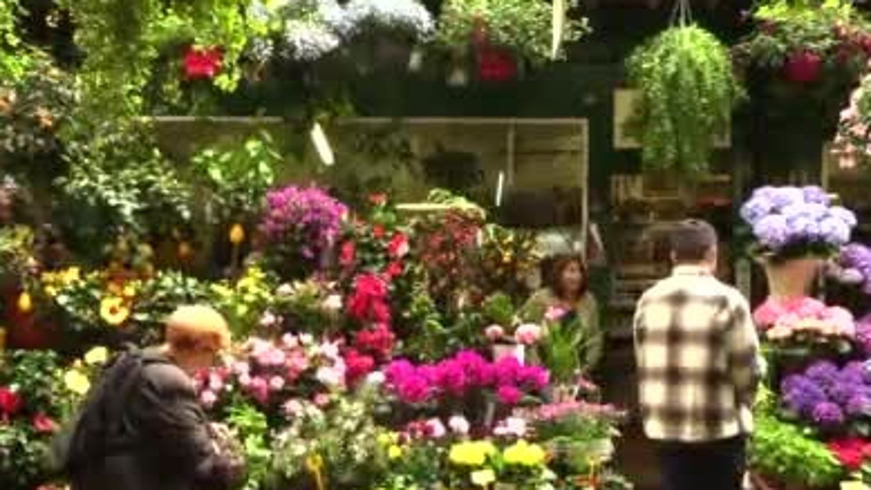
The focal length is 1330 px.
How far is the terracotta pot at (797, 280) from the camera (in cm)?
673.0
